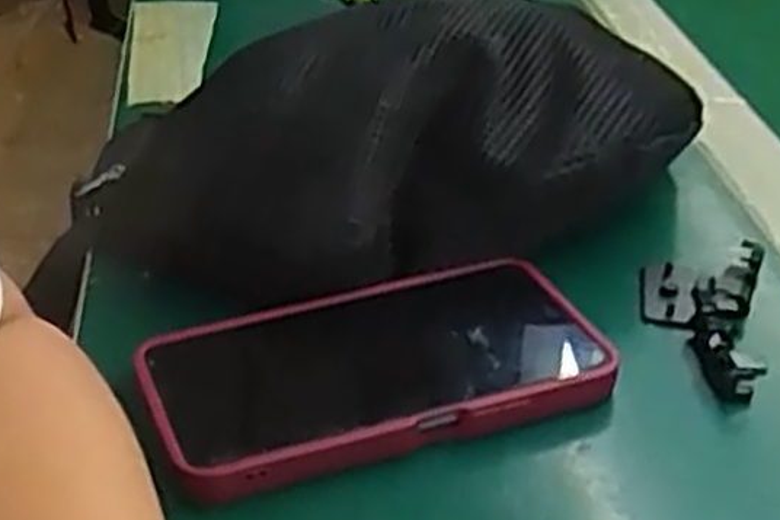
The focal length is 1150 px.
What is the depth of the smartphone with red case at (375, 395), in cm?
43.1
